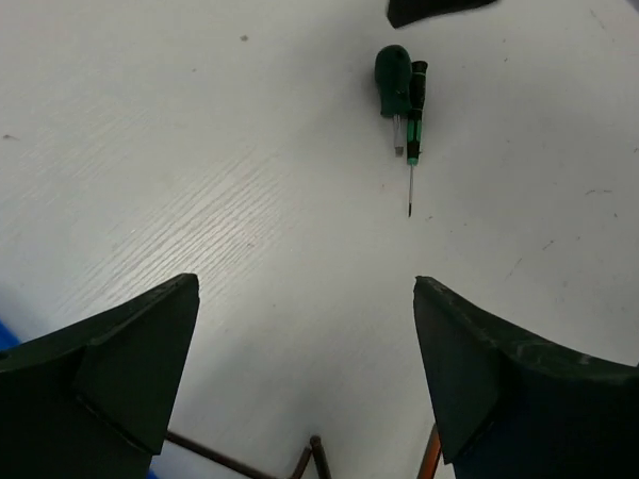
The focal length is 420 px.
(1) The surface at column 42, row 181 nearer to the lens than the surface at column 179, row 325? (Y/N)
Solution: N
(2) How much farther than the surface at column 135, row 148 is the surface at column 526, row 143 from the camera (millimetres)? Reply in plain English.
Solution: By about 85 millimeters.
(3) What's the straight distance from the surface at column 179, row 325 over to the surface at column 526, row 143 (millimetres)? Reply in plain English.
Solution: The distance is about 403 millimeters.
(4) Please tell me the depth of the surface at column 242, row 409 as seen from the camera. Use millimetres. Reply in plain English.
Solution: Estimated at 318 millimeters.
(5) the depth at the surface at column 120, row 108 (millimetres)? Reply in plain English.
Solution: Maybe 336 millimeters.
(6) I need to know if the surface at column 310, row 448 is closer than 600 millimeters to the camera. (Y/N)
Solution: Y
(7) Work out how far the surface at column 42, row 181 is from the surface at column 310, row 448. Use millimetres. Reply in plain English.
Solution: Around 290 millimeters.
